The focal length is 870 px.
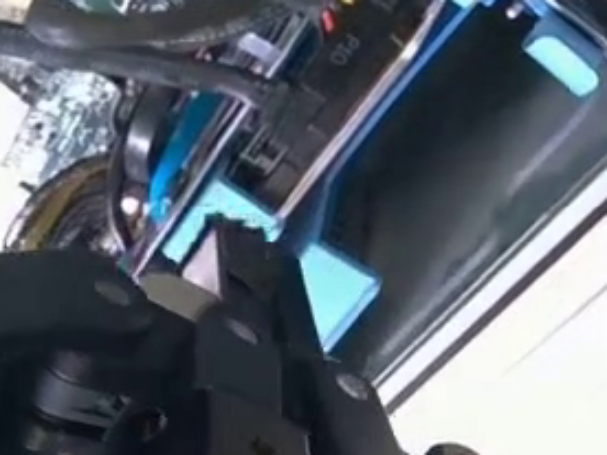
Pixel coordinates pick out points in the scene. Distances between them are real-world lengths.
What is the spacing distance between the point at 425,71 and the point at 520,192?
0.118m

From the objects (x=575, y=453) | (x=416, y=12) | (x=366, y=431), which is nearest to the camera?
(x=366, y=431)

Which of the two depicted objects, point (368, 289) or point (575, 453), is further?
point (575, 453)

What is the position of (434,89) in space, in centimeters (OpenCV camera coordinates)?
(4.8, -5.1, 33.6)

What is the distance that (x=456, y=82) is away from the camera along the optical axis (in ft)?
1.061

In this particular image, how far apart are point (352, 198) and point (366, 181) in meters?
0.014

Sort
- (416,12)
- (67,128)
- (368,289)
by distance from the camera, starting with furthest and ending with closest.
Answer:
1. (67,128)
2. (368,289)
3. (416,12)

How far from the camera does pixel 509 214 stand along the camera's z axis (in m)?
0.229

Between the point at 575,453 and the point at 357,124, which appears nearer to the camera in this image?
the point at 357,124

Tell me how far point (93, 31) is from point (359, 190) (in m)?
0.170

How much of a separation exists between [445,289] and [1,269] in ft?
0.501

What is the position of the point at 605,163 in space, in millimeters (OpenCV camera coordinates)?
(63, -13, 192)

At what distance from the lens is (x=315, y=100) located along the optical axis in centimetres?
20.5

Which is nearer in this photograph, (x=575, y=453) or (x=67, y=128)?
(x=67, y=128)

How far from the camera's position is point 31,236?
0.972 ft

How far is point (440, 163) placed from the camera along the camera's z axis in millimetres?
291

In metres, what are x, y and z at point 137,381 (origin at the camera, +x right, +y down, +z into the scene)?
(-0.021, 0.019, 0.107)

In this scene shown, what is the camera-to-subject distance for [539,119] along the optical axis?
0.803ft

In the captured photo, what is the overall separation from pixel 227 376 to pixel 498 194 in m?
0.148

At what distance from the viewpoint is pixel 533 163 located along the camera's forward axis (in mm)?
233

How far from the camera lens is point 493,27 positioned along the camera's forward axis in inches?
12.73

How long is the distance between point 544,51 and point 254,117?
6.7 centimetres

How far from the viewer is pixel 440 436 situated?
1.463 feet
